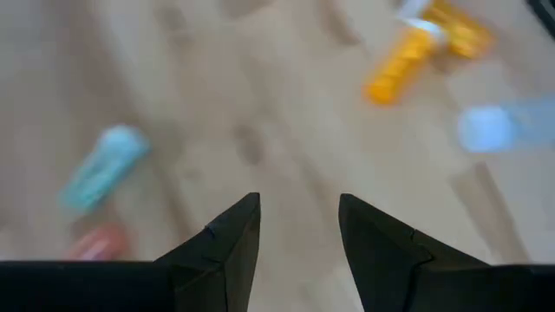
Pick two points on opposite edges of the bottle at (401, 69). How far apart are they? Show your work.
Actual span ≈ 6.5 cm
Endpoints: (379, 103), (431, 24)
Apparent span = √((431 - 379)² + (103 - 24)²) = 95 px
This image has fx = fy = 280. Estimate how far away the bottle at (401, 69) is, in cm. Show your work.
Distance from the camera = focal length · actual span / apparent span = 280 · 6.5 / 95 = 19.2 cm
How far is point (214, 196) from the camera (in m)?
0.208
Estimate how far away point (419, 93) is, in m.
0.215
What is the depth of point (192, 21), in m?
0.231
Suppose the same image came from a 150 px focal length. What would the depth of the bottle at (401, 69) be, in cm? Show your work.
Distance from the camera = focal length · actual span / apparent span = 150 · 6.5 / 95 = 10.3 cm
